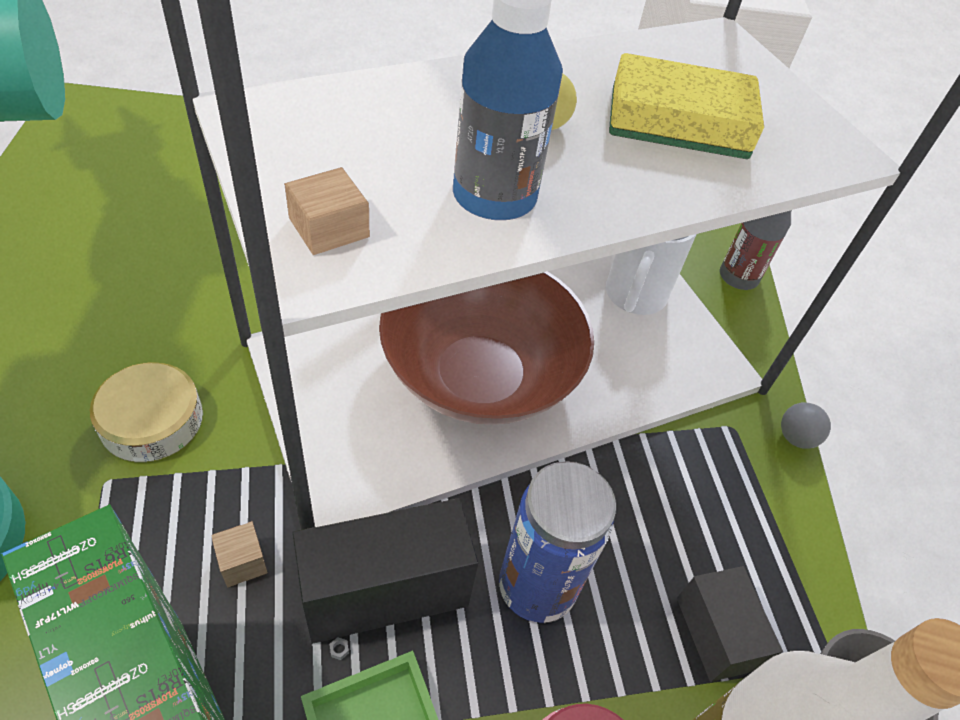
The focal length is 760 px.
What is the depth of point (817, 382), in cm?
158.4
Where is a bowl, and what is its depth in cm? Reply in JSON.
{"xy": [492, 349], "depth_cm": 73.9}
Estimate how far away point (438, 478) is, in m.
0.651
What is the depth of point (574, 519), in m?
0.488
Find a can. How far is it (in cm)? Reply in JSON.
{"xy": [146, 412], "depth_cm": 63.6}
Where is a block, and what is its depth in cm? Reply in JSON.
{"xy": [728, 623], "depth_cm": 56.2}
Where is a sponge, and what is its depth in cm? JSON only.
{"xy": [686, 106], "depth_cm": 52.2}
